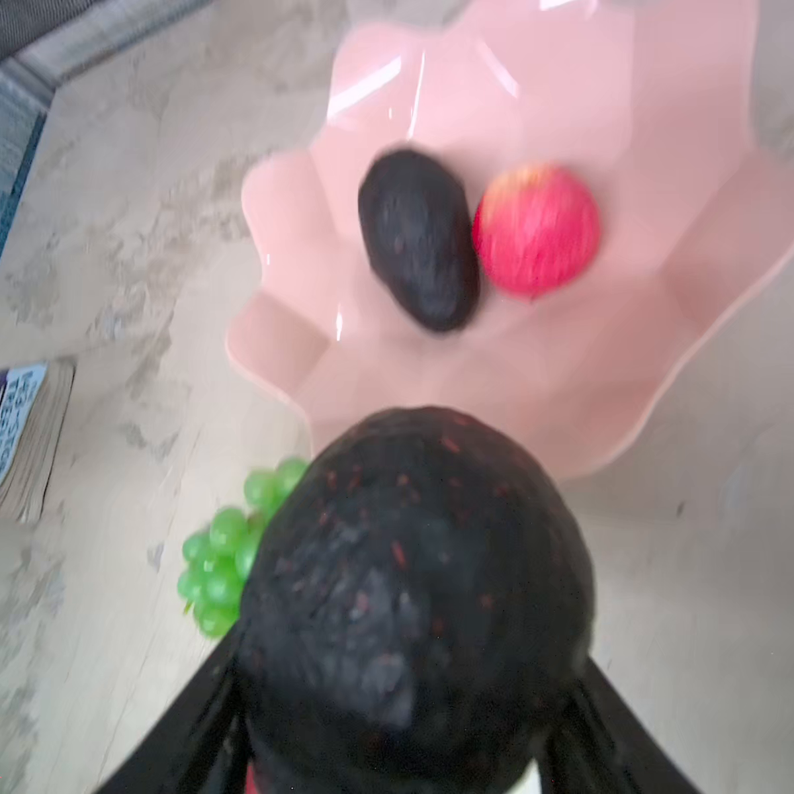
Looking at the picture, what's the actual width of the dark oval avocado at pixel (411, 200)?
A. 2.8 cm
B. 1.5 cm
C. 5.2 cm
C
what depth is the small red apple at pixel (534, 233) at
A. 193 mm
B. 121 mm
A
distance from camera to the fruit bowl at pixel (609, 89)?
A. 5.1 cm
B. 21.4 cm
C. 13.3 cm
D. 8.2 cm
B
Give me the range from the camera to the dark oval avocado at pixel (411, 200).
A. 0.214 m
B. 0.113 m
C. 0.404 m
A
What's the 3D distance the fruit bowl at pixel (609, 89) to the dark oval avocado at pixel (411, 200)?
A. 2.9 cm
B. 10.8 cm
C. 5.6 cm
B
